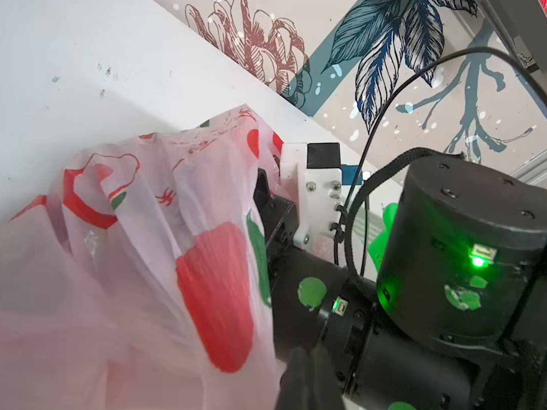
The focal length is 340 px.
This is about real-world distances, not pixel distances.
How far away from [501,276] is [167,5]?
0.597 metres

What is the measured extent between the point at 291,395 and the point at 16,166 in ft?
0.910

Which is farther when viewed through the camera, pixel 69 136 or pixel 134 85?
pixel 134 85

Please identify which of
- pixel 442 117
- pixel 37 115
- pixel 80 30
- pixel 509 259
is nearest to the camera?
pixel 509 259

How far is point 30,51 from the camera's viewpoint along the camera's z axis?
12.91 inches

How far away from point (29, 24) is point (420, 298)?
414 mm

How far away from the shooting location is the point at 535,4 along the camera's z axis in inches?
15.77

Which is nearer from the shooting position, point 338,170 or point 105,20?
point 338,170

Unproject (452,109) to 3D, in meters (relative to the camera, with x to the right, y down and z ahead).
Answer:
(0.412, -0.206, 0.726)

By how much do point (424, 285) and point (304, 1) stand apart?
55.5 cm

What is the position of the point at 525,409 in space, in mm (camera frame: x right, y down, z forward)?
(97, 73, 129)

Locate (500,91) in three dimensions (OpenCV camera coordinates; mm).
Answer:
(509, -237, 695)

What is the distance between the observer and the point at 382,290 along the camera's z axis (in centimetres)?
14.9

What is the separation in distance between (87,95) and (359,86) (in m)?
0.504

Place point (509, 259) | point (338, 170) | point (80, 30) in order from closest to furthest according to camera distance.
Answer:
point (509, 259) < point (338, 170) < point (80, 30)

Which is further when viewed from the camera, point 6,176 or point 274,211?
point 6,176

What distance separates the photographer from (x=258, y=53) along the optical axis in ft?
2.000

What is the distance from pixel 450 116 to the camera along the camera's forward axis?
73.8cm

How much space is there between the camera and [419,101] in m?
0.706

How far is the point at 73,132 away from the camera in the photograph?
0.313 metres

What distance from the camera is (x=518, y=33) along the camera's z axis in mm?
438

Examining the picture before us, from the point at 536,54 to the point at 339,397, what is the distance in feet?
1.962

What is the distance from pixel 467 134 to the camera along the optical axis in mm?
775
